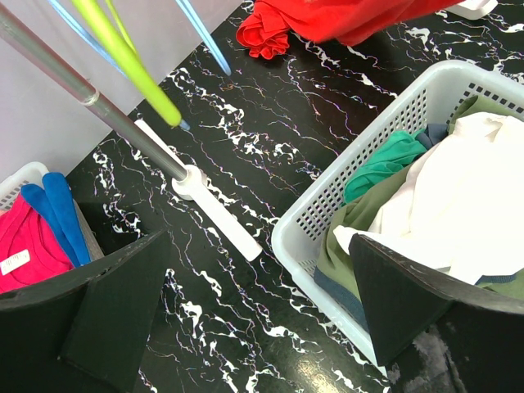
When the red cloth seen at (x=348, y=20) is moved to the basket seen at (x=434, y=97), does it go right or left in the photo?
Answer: Right.
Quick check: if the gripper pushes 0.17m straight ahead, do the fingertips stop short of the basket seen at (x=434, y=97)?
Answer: Yes.
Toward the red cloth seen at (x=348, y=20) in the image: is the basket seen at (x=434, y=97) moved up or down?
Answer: Up.
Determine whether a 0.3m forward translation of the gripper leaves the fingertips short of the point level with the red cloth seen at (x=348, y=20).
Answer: Yes.
